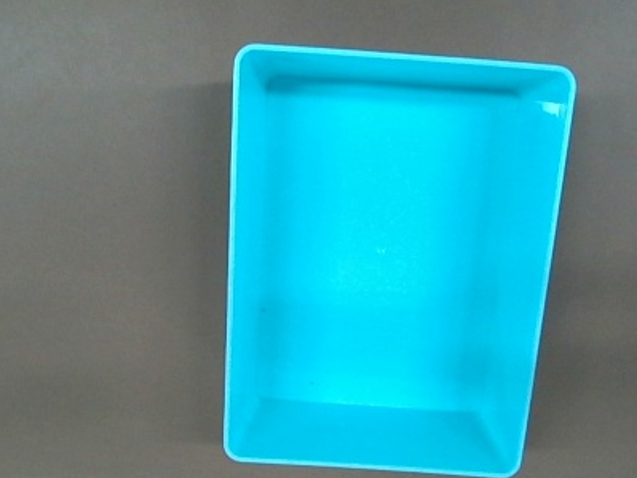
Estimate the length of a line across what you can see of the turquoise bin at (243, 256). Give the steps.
Actual span: about 31.6 cm
Edges: (379, 469), (406, 54)
Apparent span = sqrt((406 - 379)^2 + (469 - 54)^2) = 416 px
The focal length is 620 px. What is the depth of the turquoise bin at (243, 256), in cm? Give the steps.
Depth = focal length * actual span / apparent span = 620 * 31.6 / 416 = 47.1 cm
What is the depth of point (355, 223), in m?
0.542
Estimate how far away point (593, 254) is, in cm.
54.7
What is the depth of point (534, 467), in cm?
59.1
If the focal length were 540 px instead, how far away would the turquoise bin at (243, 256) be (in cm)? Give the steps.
Depth = focal length * actual span / apparent span = 540 * 31.6 / 416 = 41.0 cm
